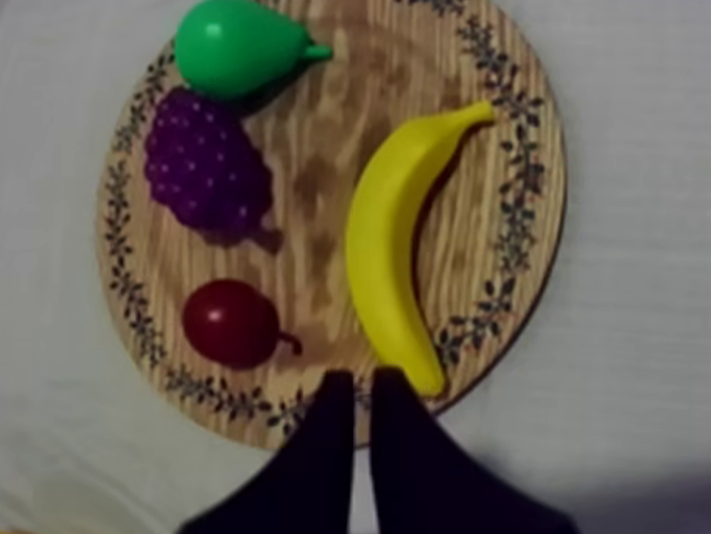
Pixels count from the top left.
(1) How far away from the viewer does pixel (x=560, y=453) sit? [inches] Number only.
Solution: 11.5
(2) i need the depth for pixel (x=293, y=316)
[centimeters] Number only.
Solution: 36.3
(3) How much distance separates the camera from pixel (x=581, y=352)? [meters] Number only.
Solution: 0.297
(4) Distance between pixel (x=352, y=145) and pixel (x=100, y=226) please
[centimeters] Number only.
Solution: 20.3
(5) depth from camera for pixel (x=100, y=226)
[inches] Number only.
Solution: 16.7
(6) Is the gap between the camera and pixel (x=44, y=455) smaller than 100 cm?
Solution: Yes.
